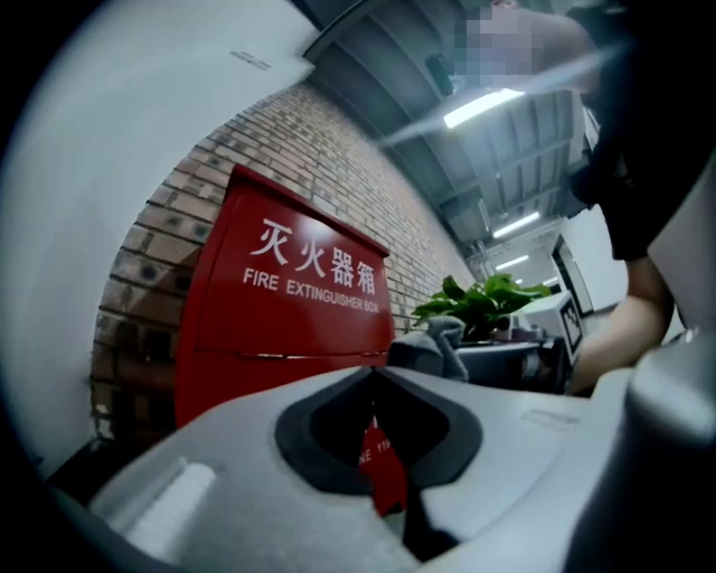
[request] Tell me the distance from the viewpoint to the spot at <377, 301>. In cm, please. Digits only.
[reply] 33.6
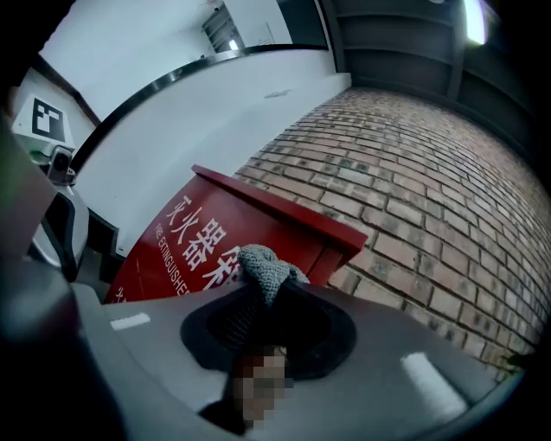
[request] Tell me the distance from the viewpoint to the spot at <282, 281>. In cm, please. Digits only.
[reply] 10.0
